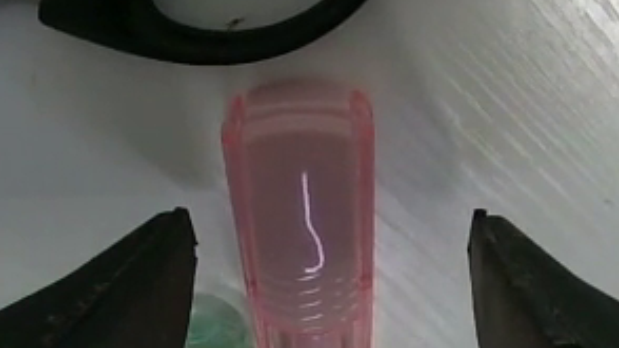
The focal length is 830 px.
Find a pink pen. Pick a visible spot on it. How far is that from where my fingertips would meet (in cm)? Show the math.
Where the fingertips would meet: at (328, 230), depth ≈ 14.9 cm
Pink pen: at (300, 254), depth ≈ 15.7 cm
Ahead = object depth - fingertip depth = 15.7 - 14.9 = 0.8 cm
Right of the fingertips ≈ -0.6 cm
Down from the fingertips ≈ 0.5 cm
Total distance = sqrt(ahead^2 + right^2 + down^2) = sqrt(0.8^2 + (-0.6)^2 + 0.5^2) = 1.1 cm
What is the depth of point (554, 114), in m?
0.156
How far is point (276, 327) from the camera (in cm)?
16.0
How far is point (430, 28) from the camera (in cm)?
14.6
